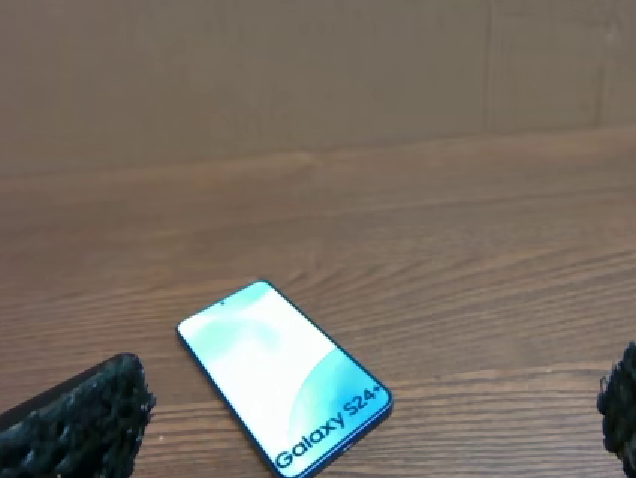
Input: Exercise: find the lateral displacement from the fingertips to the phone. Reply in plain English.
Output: Just about 4.7 cm left.
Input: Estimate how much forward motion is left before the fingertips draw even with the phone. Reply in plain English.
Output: Around 13.6 cm forward.
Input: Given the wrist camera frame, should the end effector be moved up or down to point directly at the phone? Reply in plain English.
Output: The gripper should go down.
